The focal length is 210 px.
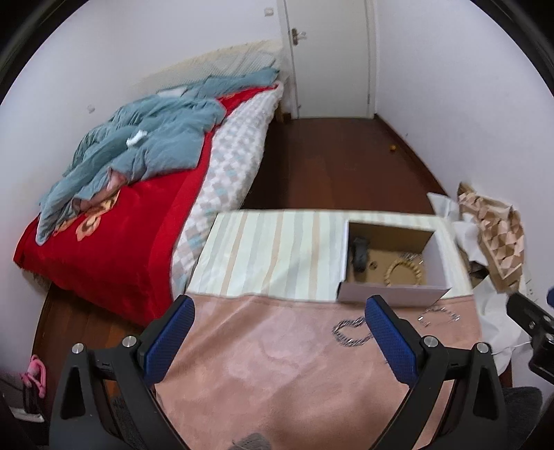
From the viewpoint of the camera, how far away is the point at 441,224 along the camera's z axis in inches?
15.76

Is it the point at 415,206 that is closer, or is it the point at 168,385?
the point at 168,385

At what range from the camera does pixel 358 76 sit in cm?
161.8

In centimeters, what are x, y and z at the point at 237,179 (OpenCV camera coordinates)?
(-12.0, -16.1, 58.9)

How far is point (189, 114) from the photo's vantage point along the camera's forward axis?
707 mm

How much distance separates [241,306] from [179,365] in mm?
150

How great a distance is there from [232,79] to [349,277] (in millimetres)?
1923

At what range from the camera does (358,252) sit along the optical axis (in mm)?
325

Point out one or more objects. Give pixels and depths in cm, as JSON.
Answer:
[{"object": "red blanket", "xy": [104, 249], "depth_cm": 39.2}, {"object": "rumpled blue quilt", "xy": [139, 152], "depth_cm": 57.0}, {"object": "dark wood floor", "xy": [339, 163], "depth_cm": 139.1}, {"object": "white door", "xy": [332, 59], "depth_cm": 151.2}, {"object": "bed", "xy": [145, 222], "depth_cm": 42.1}]

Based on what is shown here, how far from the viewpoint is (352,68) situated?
155.9 cm

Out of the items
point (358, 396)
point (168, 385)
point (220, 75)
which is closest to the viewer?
point (358, 396)

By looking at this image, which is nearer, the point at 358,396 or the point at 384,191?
the point at 358,396

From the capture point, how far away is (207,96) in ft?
4.78

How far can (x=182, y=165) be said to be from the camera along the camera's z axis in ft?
1.84

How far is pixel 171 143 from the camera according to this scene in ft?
1.88

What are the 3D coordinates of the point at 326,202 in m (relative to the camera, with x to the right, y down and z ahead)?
(0.264, -0.180, 1.141)

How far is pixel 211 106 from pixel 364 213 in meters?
0.78

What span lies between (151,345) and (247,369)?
0.847 feet
